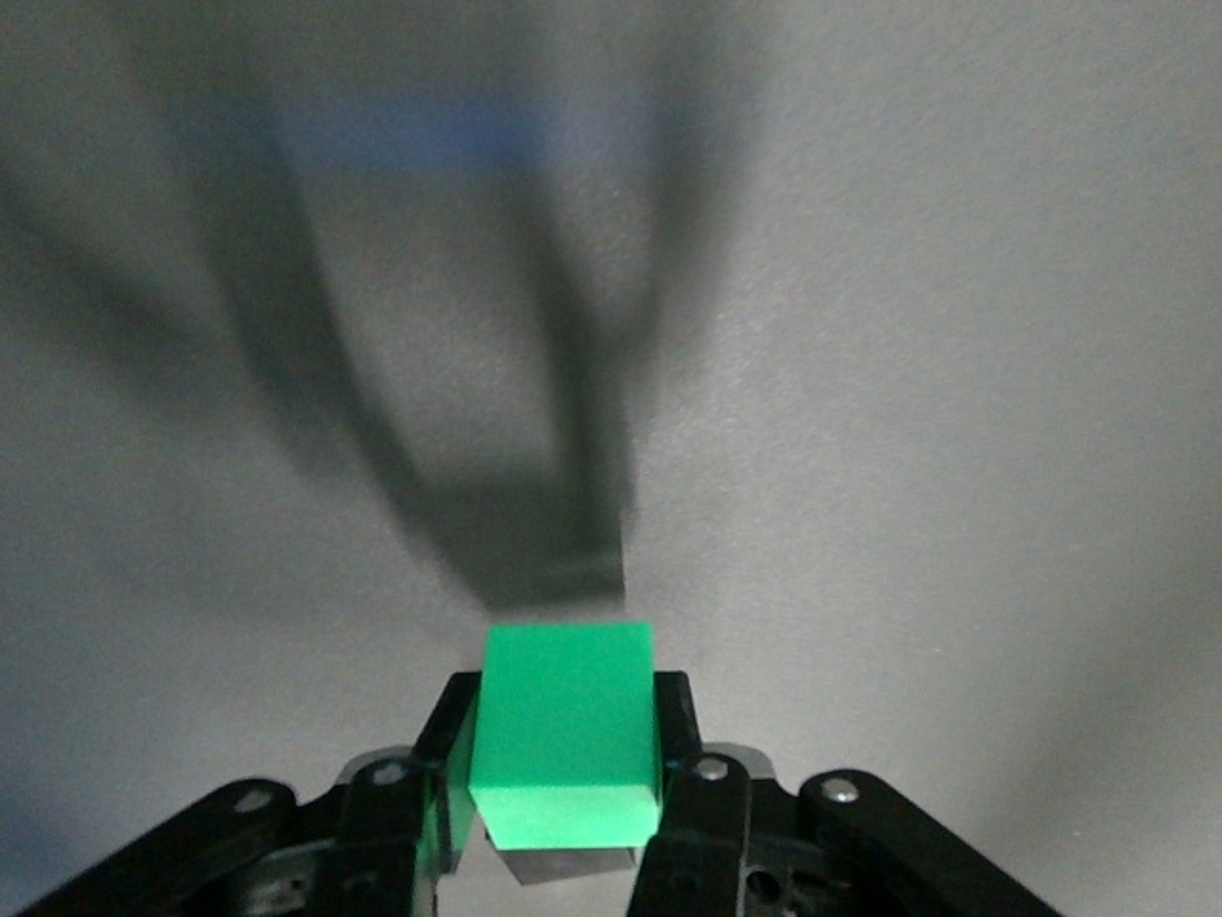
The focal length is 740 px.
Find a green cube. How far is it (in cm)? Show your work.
Pixel: (566, 730)
Endpoints: (560, 624), (566, 848)
Size in the image = sqrt((566 - 560)^2 + (848 - 624)^2) = 224 px
True size ≈ 4.4 cm
Distance from the camera = focal length * true size / size in the image = 740 * 4.4 / 224 = 14.5 cm
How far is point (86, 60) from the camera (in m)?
0.101
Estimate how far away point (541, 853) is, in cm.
22.2
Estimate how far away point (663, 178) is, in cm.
11.7
